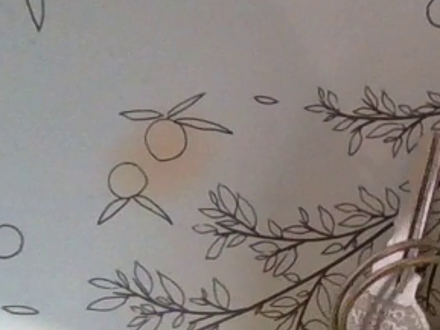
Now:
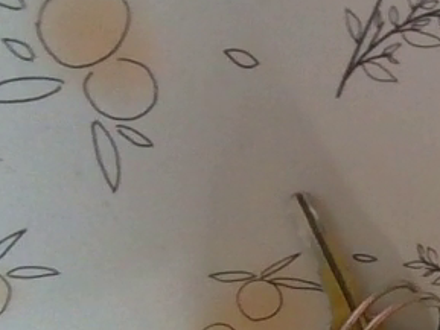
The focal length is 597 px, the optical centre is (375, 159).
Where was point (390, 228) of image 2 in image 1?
[290, 70]
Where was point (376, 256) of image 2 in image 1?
[277, 98]
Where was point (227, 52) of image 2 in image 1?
out of view
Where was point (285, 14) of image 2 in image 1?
out of view
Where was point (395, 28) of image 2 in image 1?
out of view
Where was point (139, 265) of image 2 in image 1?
[57, 101]
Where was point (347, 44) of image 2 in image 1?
out of view
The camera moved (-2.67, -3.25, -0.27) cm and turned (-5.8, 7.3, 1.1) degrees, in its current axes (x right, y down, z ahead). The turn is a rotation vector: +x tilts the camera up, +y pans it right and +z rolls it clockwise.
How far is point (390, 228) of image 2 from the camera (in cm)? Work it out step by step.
Same point in image 1: (290, 70)
Lens distortion: small
Corrected for the turn = (290, 70) rotated by (5.8, -7.3, -1.1) degrees = (205, 6)
Shift in y = 6 - 228 = -222 px
Pixels from centre = 6 - 159 = -153 px
Depth = (focal length * move down - pixels from centre * move ahead) / shift = (597 * (-3.25) - (-153) * (-0.27)) / (-222) = (-1940.25 - 41.31) / (-222) = -1981.56 / (-222) = 8.9 cm
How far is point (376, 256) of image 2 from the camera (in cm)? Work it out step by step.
Same point in image 1: (277, 98)
Lens distortion: small
Corrected for the turn = (277, 98) rotated by (5.8, -7.3, -1.1) degrees = (193, 36)
Shift in y = 36 - 256 = -220 px
Pixels from centre = 36 - 159 = -123 px
Depth = (focal length * move down - pixels from centre * move ahead) / shift = (597 * (-3.25) - (-123) * (-0.27)) / (-220) = (-1940.25 - 33.21) / (-220) = -1973.46 / (-220) = 9.0 cm
